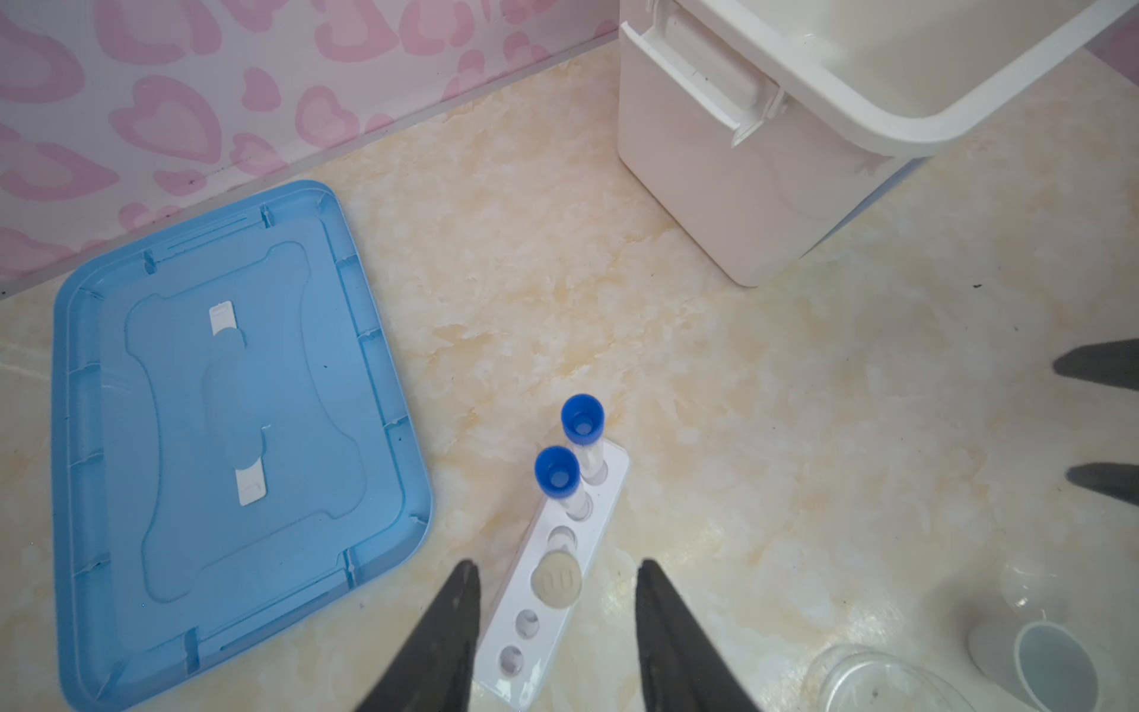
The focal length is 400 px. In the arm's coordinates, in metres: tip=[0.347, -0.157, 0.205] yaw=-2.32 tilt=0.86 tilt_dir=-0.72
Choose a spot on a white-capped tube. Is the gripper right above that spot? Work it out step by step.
White-capped tube: at (556, 580)
Going straight down, the gripper lands at: (553, 572)
Gap right in the image: about 0.001 m
Gap up in the image: about -0.002 m
Image right, in the arm's axes = (cos(yaw), sin(yaw)) = (cos(-2.32), sin(-2.32)) = (-0.681, -0.732)
Image up, in the arm's axes = (-sin(yaw), cos(yaw)) = (0.732, -0.681)
Move = gap right * image right + gap up * image up = 0.001 * (-0.681, -0.732) + (-0.002) * (0.732, -0.681) = (-0.002, 0.001) m
Goal = tip + move = (0.347, -0.157) + (-0.002, 0.001) = (0.345, -0.156) m
Length of the move = sqrt((-0.002)^2 + 0.001^2) = 0.002 m
Lined up (within 0.02 m)? 0.002 < 0.02, so yes
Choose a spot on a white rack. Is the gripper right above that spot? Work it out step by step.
White rack: at (554, 635)
Going straight down, the gripper lands at: (553, 572)
Gap right in the image: about -0.002 m
Gap up in the image: about -0.037 m
Image right, in the arm's axes = (cos(yaw), sin(yaw)) = (cos(-2.32), sin(-2.32)) = (-0.681, -0.732)
Image up, in the arm's axes = (-sin(yaw), cos(yaw)) = (0.732, -0.681)
Move = gap right * image right + gap up * image up = -0.002 * (-0.681, -0.732) + (-0.037) * (0.732, -0.681) = (-0.026, 0.027) m
Goal = tip + move = (0.347, -0.157) + (-0.026, 0.027) = (0.321, -0.130) m
Length of the move = sqrt((-0.026)^2 + 0.027^2) = 0.037 m
Lined up (within 0.02 m)? 0.037 >= 0.02, so no
